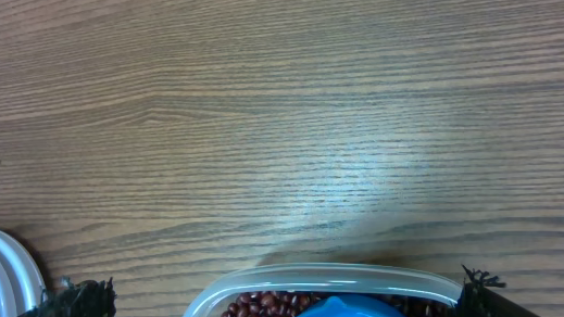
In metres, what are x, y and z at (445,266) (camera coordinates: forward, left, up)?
(0.216, -0.102, -0.068)

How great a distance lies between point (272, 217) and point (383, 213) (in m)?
0.075

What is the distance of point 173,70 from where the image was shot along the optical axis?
28.6 cm

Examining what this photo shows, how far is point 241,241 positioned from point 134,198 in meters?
0.095

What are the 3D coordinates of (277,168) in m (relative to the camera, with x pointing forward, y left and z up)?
(0.252, 0.003, -0.008)

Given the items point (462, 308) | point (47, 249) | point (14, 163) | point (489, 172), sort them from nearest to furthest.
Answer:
1. point (462, 308)
2. point (489, 172)
3. point (47, 249)
4. point (14, 163)

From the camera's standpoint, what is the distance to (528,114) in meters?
0.218

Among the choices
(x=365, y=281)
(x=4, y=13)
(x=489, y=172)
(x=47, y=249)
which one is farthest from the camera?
(x=4, y=13)

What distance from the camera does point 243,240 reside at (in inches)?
9.83

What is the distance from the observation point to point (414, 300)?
0.176m

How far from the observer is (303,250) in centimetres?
23.8

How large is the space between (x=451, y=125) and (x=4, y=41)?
396 millimetres

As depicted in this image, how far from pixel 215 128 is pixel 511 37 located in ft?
0.691

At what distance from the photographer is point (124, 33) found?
30.3 centimetres

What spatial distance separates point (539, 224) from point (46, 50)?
1.341ft

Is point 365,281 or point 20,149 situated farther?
point 20,149

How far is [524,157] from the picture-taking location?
0.214 metres

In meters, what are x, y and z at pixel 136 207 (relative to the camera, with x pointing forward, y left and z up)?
(0.275, 0.113, -0.039)

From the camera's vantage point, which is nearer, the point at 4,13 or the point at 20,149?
the point at 20,149

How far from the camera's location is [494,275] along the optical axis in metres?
0.208

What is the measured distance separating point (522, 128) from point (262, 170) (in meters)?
0.171

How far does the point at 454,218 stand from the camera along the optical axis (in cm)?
21.9

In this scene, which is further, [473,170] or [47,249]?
[47,249]
